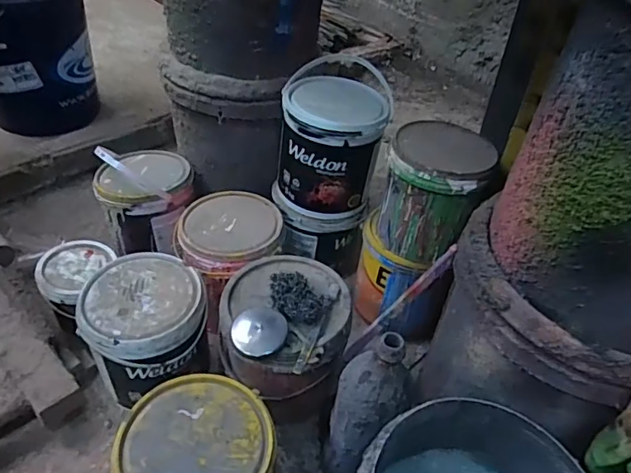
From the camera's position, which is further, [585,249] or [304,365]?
[304,365]

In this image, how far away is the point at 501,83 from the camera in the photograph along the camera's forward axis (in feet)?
2.526

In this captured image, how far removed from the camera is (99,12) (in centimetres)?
207.7

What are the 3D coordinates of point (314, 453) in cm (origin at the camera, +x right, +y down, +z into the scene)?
(-0.1, 34.1, 79.4)

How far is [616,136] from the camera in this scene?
40.2cm

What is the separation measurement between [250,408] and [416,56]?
68.25 inches

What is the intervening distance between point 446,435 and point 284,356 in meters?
0.226

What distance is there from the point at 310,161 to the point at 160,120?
68.1cm

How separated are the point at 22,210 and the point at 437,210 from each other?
38.03 inches

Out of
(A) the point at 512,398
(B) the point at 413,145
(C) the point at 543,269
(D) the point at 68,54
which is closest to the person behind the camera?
(C) the point at 543,269

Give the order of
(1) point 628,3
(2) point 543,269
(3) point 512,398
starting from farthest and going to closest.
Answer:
(3) point 512,398, (2) point 543,269, (1) point 628,3

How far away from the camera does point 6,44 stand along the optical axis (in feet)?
3.880

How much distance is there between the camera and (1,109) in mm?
1339

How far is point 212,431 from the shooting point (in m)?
0.590

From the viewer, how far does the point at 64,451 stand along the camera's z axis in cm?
76.5

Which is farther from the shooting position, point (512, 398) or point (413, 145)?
point (413, 145)

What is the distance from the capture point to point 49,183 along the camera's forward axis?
121.9 centimetres

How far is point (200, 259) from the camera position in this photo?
32.49 inches

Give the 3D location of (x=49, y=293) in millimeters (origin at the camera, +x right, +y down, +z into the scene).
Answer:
(-440, 95, 838)

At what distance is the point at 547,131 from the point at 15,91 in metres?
1.279

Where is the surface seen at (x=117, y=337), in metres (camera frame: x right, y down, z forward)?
(-0.268, 0.138, 0.687)

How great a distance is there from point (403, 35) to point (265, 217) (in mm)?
1496

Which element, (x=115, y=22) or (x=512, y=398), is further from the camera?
(x=115, y=22)
